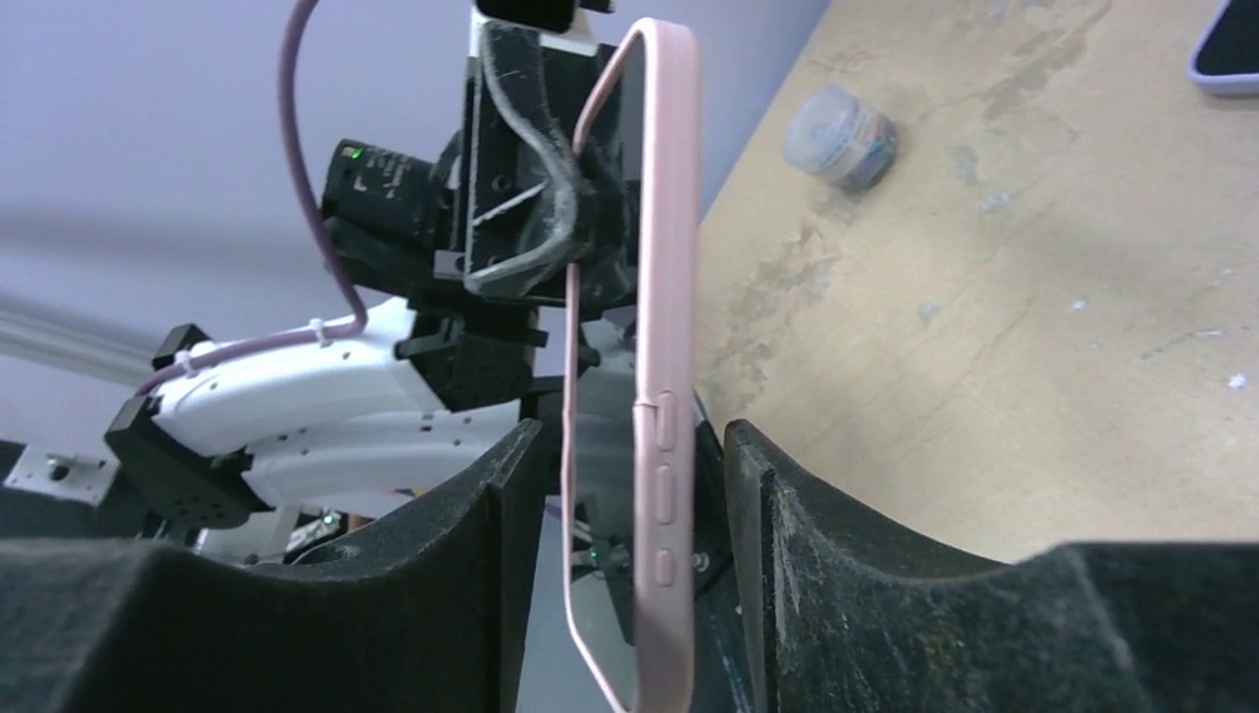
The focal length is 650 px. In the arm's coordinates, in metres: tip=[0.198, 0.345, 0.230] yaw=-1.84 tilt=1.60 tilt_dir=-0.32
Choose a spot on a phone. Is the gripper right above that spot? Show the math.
Phone: at (658, 51)
Where the gripper would land: (1156, 609)
Offset right in the picture ≈ 0.064 m, after correcting for the viewing angle (in raw pixels, the point is left of the landing spot)
Offset up in the picture ≈ 0.038 m
Picture right, in the arm's axes = (cos(yaw), sin(yaw)) = (cos(-1.84), sin(-1.84)) = (-0.266, -0.964)
Picture up, in the arm's axes = (-sin(yaw), cos(yaw)) = (0.964, -0.266)
Move = offset right × picture right + offset up × picture up = 0.064 × (-0.266, -0.964) + 0.038 × (0.964, -0.266) = (0.020, -0.072) m
New position = tip + move = (0.198, 0.345) + (0.020, -0.072) = (0.218, 0.273) m
Length of the move = √(0.020² + (-0.072)²) = 0.075 m
Lined up (within 0.02 m)? 0.075 ≥ 0.02, so no
